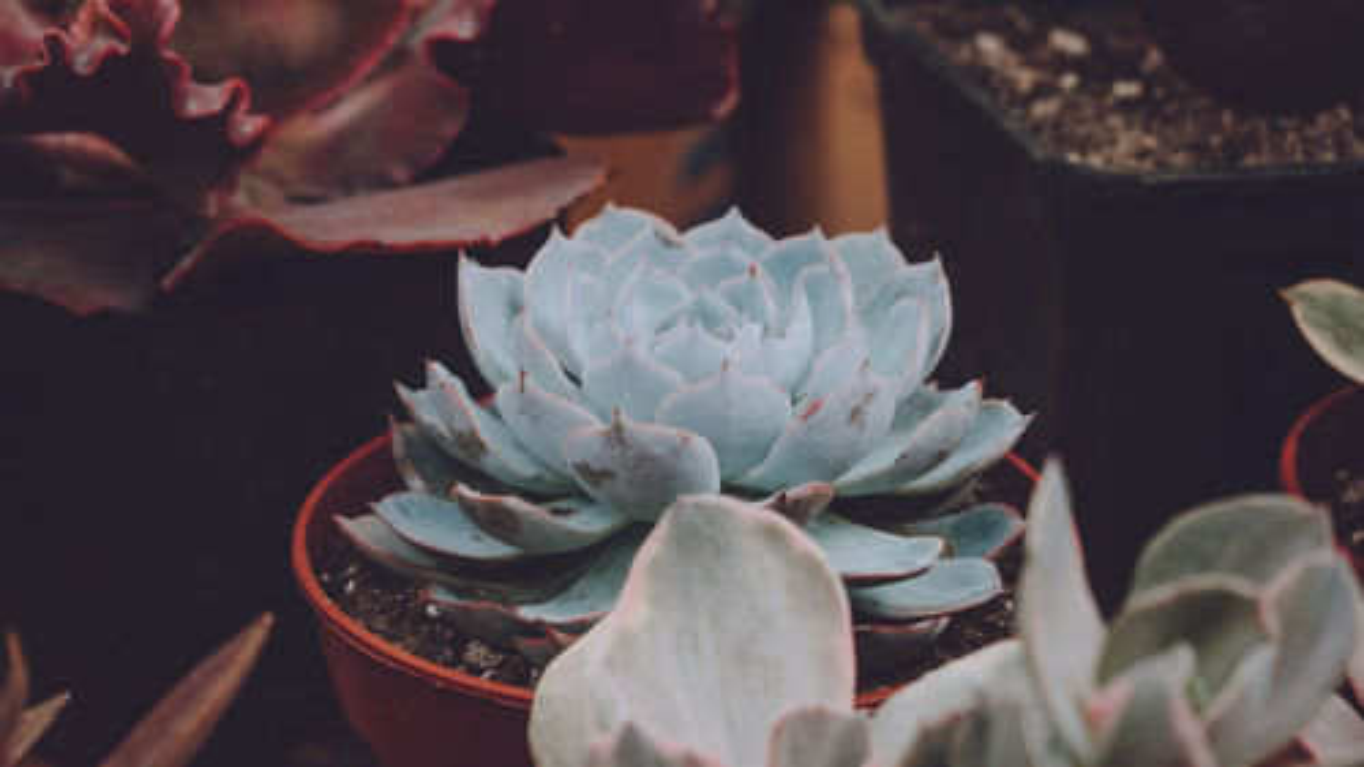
From the viewpoint of this photo, the red terracotta pot @ <418, 686> is 13.8 in away.
From the viewpoint of this photo, the pot rim @ <410, 659> is 13.8 in away.
From the viewpoint of this photo, the pale blue-green succulent rosette @ <694, 418> is 13.6 in away.
From the viewpoint of this photo, the point at <159, 140> is 17.2 in away.
From the viewpoint of this photo, the reddish leaf @ <402, 216> is 17.9 in away.
From the viewpoint of this photo, the point at <165, 582> is 18.3 in away.
